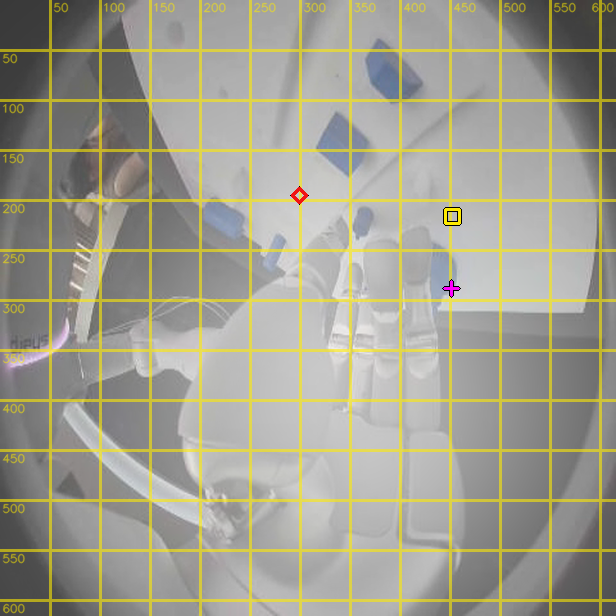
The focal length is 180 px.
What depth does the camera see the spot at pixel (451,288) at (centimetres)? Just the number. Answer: 12.2
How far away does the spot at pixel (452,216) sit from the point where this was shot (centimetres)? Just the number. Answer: 9.6
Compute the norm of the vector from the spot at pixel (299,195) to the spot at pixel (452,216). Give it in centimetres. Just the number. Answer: 13.3
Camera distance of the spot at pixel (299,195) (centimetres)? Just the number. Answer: 15.7
